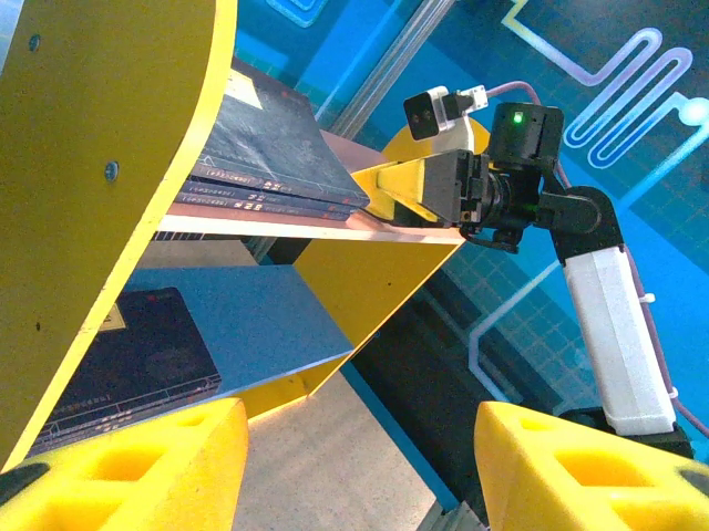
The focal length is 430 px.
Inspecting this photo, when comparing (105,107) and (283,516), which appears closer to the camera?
(105,107)

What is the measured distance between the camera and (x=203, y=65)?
0.190 metres

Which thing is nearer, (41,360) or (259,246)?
(41,360)

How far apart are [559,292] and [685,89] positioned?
14.24 inches

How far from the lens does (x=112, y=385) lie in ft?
1.279

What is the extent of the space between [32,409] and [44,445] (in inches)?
2.63

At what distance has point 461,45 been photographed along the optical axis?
81.2 centimetres

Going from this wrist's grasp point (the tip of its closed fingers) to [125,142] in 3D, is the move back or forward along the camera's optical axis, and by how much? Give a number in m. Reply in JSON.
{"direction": "forward", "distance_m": 0.130}

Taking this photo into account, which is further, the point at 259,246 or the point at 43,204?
the point at 259,246

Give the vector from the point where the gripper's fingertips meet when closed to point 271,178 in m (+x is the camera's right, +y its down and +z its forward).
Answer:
(-0.054, -0.090, 0.185)

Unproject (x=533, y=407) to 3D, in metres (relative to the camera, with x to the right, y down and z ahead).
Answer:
(0.329, 0.263, 0.788)

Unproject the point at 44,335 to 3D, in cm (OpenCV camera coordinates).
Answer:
(-20.2, 4.6, 27.8)

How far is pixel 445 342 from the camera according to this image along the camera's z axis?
0.868 m

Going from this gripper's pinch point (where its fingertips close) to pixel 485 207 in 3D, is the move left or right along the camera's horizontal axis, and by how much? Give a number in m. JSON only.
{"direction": "right", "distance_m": 0.120}

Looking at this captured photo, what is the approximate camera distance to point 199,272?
2.045ft

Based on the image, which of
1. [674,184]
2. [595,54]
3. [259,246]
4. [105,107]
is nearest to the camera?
[105,107]

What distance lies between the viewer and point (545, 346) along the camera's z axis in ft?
2.532

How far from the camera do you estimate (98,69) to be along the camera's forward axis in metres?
0.236

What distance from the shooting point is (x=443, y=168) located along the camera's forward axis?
350 mm

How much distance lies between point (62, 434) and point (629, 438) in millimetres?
495

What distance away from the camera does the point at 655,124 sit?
0.668m

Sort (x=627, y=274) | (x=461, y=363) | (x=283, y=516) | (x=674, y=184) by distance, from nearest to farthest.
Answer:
(x=627, y=274), (x=283, y=516), (x=674, y=184), (x=461, y=363)

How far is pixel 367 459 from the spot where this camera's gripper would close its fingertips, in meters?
0.754

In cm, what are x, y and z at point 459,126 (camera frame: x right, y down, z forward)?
(9.9, -13.1, 40.6)

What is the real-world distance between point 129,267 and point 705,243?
30.39 inches

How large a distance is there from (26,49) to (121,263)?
0.573ft
